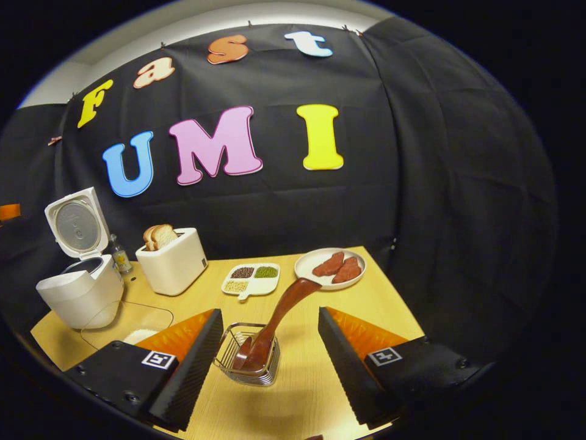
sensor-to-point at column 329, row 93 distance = 63 cm
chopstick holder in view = Yes
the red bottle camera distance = Not in this picture
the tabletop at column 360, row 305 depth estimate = 37 cm
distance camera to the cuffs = Cuffs not visible
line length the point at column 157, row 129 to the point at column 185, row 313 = 80 cm
